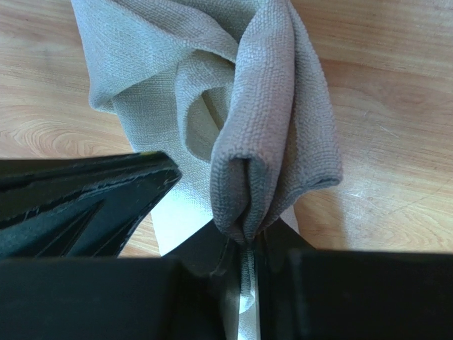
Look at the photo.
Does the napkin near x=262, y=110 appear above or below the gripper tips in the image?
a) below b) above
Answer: b
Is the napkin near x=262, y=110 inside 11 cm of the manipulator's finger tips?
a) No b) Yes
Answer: b
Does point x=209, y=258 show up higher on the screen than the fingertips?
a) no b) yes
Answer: a
